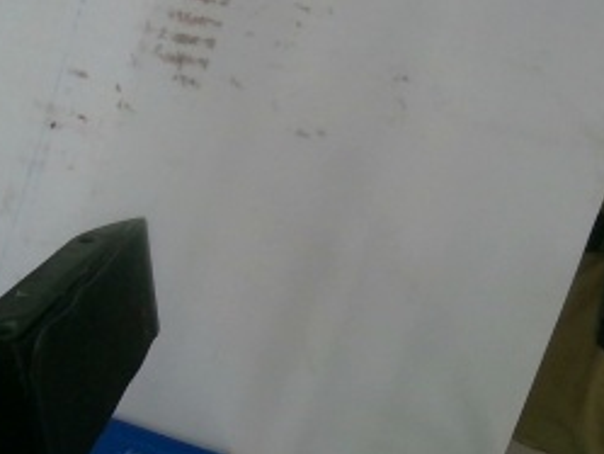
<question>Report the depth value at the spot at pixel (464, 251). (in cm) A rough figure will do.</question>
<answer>28 cm</answer>
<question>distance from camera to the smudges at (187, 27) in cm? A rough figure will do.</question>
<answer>28 cm</answer>
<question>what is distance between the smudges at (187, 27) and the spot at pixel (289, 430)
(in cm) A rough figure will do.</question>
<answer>23 cm</answer>
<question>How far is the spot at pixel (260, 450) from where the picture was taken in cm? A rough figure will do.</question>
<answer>30 cm</answer>
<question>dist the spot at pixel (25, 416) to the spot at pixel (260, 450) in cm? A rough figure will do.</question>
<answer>25 cm</answer>
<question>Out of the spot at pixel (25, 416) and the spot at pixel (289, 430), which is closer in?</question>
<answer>the spot at pixel (25, 416)</answer>
